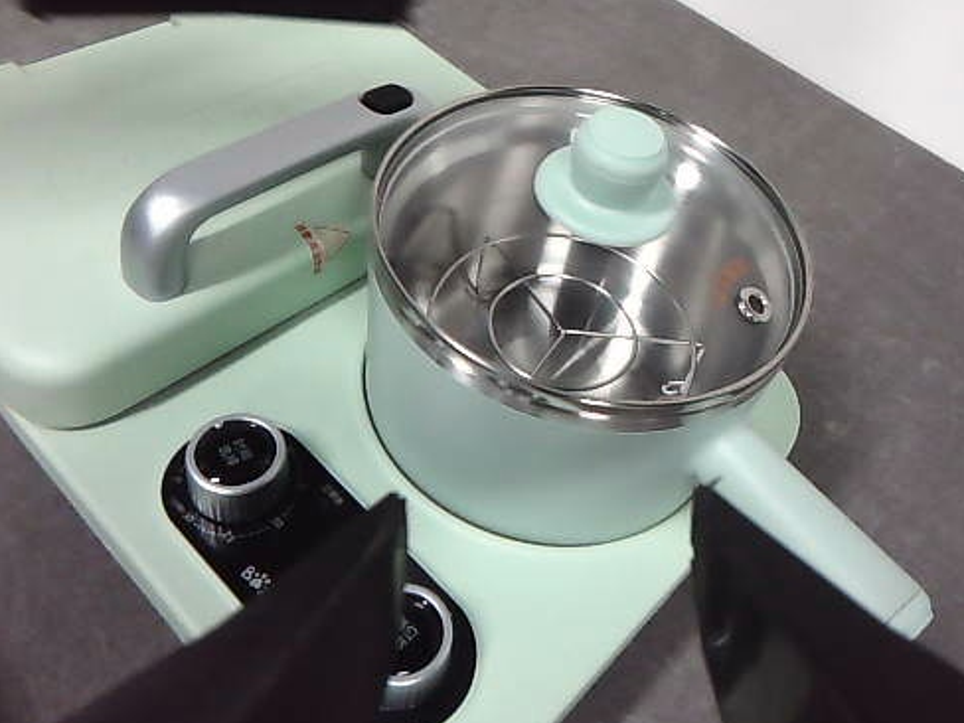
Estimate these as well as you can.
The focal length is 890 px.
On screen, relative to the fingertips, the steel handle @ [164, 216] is higher.
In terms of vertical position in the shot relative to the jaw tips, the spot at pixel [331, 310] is further up.
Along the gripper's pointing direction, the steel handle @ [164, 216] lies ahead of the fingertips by 19.7 centimetres.
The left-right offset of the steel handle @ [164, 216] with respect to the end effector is 13.3 centimetres left.
